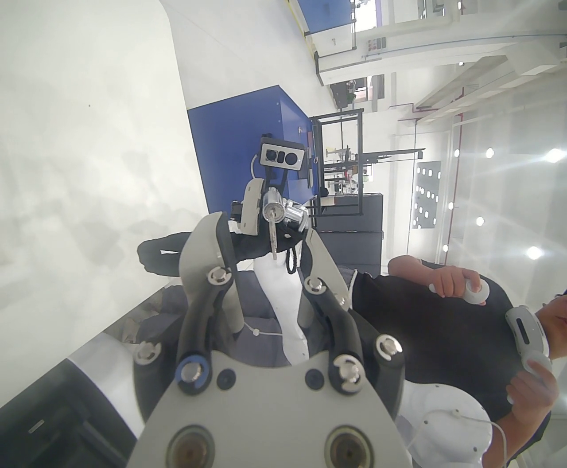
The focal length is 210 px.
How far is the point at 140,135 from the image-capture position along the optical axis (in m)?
0.39

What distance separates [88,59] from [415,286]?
0.88m

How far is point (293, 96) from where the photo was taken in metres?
3.66

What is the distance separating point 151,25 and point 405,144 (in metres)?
7.35

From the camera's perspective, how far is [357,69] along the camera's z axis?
522.0cm

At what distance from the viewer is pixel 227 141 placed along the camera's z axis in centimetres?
69.6

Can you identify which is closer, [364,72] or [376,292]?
[376,292]

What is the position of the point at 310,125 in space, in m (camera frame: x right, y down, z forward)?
(0.194, -0.602, 1.164)

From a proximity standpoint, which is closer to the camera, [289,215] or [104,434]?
[289,215]

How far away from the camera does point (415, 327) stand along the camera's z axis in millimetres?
527

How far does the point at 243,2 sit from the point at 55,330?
10.336 feet

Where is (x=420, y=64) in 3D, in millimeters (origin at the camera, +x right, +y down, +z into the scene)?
(3381, -3939, 4598)

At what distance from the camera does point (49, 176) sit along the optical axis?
0.861 ft

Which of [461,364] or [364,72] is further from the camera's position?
[364,72]

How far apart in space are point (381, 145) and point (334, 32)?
10.413 feet

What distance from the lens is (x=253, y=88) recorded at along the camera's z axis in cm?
227.6

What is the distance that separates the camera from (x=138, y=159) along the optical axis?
0.39 meters
